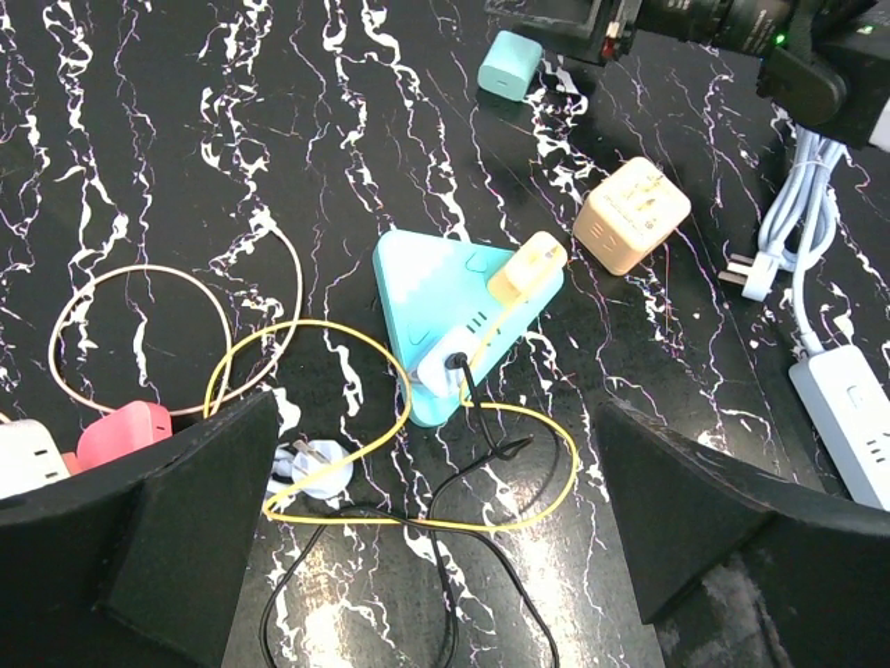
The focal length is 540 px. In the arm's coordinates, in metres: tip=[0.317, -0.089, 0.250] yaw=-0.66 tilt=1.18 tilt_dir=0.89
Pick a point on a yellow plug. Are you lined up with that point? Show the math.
Yellow plug: pixel (543, 256)
Going straight down, the gripper lands at: (421, 473)
Error right in the picture ≈ 0.071 m
Error up in the picture ≈ 0.127 m
Picture right, in the arm's axes = (cos(yaw), sin(yaw)) = (cos(-0.66), sin(-0.66)) = (0.790, -0.613)
Picture up, in the arm's axes = (-sin(yaw), cos(yaw)) = (0.613, 0.790)
Move = error right × picture right + error up × picture up = 0.071 × (0.790, -0.613) + 0.127 × (0.613, 0.790) = (0.134, 0.057) m
Target = tip + move = (0.317, -0.089) + (0.134, 0.057) = (0.451, -0.032) m
Distance to move = √(0.134² + 0.057²) = 0.146 m
Lined up (within 0.02 m)? 0.146 ≥ 0.02, so no
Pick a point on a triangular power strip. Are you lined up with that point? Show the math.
Triangular power strip: pixel (431, 277)
Going straight down, the gripper lands at: (421, 473)
Error right in the picture ≈ 0.003 m
Error up in the picture ≈ 0.126 m
Picture right, in the arm's axes = (cos(yaw), sin(yaw)) = (cos(-0.66), sin(-0.66)) = (0.790, -0.613)
Picture up, in the arm's axes = (-sin(yaw), cos(yaw)) = (0.613, 0.790)
Move = error right × picture right + error up × picture up = 0.003 × (0.790, -0.613) + 0.126 × (0.613, 0.790) = (0.080, 0.098) m
Target = tip + move = (0.317, -0.089) + (0.080, 0.098) = (0.397, 0.009) m
Distance to move = √(0.080² + 0.098²) = 0.127 m
Lined up (within 0.02 m)? 0.127 ≥ 0.02, so no
